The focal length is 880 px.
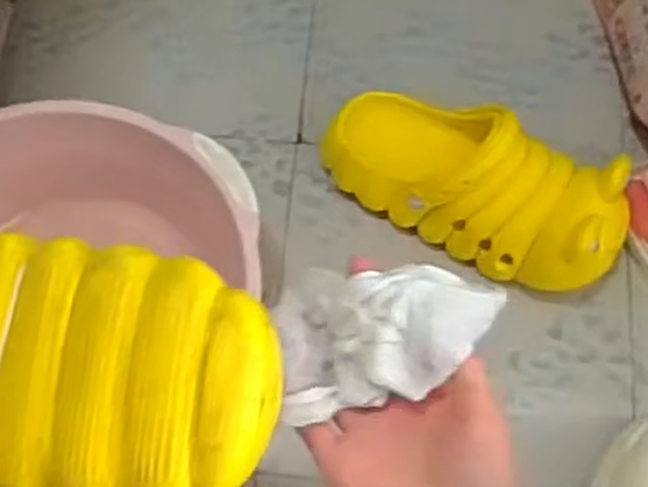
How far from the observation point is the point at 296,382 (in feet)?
1.356

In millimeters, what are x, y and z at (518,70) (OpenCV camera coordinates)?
(191, -170, 875)

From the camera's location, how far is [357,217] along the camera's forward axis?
0.781 m

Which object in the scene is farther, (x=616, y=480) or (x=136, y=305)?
(x=616, y=480)

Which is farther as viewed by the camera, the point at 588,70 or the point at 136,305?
the point at 588,70

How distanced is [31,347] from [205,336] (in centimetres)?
7.3

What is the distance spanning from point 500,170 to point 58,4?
0.467 metres

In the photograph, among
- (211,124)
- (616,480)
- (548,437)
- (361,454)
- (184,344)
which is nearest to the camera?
(184,344)

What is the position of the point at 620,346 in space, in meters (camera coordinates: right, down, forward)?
(0.254, 0.088, 0.761)

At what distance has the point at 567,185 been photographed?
2.350 feet

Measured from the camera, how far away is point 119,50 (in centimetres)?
84.2

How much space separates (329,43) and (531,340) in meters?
0.346

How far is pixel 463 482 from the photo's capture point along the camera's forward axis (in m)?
0.382

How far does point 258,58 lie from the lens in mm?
859

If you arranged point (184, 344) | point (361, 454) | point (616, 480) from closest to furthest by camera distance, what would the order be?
point (184, 344)
point (361, 454)
point (616, 480)

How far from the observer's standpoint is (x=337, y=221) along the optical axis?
780 millimetres

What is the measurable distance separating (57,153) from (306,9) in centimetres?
33.6

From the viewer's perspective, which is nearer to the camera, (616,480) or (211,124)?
(616,480)

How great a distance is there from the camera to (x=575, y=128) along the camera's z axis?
842 mm

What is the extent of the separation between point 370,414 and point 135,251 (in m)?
0.150

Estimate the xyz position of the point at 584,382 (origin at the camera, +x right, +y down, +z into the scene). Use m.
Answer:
(0.220, 0.118, 0.752)

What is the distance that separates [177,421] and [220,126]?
55.2 cm

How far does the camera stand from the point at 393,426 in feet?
1.373
